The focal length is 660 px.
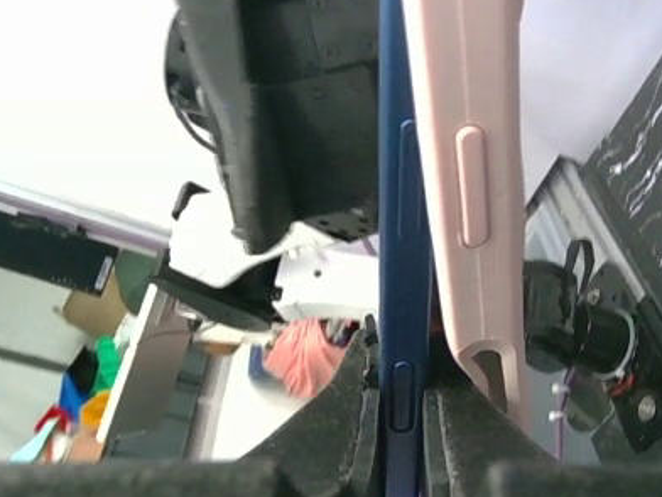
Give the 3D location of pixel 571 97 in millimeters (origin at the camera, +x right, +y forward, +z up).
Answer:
(290, 770, 182)

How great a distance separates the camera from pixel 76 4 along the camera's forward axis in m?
0.725

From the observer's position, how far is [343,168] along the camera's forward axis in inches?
9.14

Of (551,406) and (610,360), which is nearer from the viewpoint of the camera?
(610,360)

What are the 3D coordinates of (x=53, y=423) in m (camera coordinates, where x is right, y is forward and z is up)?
(-1.080, 2.728, -0.687)

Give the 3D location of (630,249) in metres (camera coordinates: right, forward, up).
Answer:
(0.299, 0.630, -0.001)

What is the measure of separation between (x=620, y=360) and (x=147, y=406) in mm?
785

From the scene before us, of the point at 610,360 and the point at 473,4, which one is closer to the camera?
the point at 473,4

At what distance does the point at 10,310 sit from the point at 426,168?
3.533 metres

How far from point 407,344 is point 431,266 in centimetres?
1.4

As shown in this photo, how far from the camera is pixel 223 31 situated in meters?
0.218

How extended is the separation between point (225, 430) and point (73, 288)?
1.970m

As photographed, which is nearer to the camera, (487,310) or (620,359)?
(487,310)

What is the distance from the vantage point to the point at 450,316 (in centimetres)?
9.0

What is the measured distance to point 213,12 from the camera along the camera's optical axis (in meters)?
0.221

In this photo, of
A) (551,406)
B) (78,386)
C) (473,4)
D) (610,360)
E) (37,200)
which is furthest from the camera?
(78,386)

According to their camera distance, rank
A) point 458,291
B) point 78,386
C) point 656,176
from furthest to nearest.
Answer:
1. point 78,386
2. point 656,176
3. point 458,291

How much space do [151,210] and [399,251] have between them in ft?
2.718

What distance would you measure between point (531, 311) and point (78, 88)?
1.852ft

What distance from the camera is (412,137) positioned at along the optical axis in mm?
82

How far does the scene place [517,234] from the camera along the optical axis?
81 millimetres

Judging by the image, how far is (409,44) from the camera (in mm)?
69

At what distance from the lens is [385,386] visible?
0.104 meters
